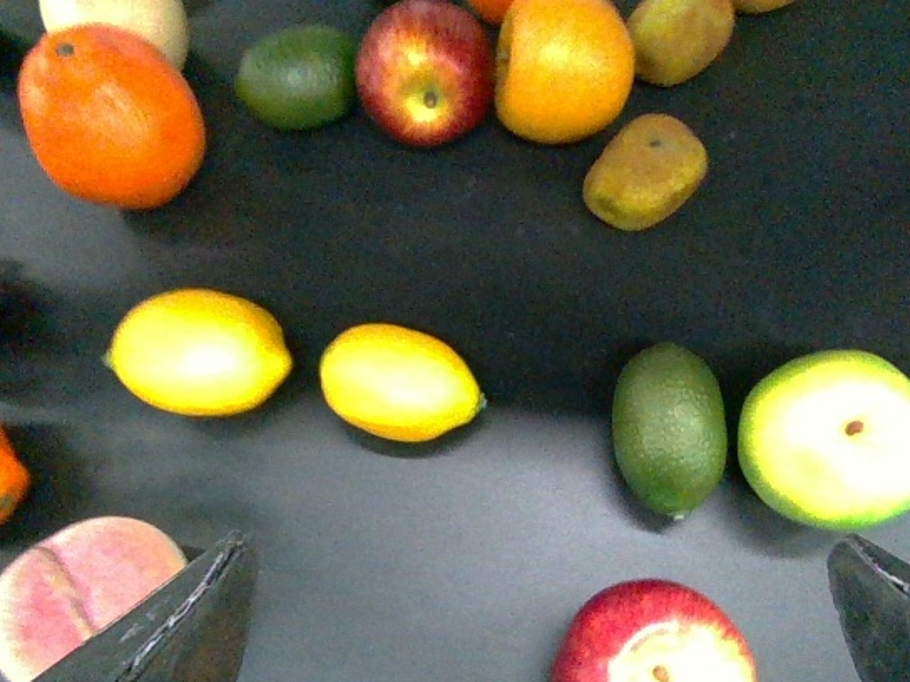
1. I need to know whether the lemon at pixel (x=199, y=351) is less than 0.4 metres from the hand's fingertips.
Yes.
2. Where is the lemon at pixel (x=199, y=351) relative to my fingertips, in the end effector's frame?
Left: 0.145 metres; down: 0.066 metres; forward: 0.214 metres.
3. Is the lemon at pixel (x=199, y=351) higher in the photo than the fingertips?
Yes.
